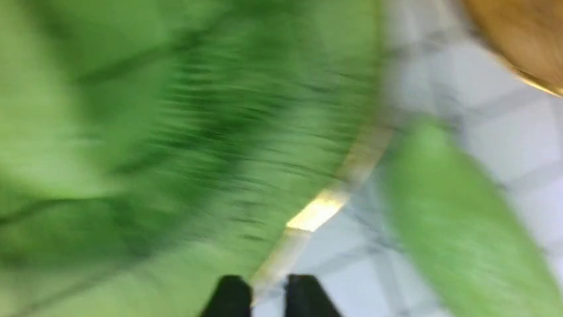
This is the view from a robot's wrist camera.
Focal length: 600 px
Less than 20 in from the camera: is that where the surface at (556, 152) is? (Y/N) Y
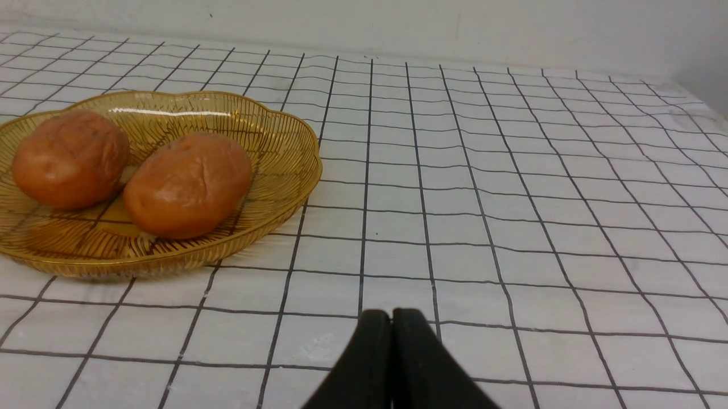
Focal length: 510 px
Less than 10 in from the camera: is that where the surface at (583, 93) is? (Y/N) N
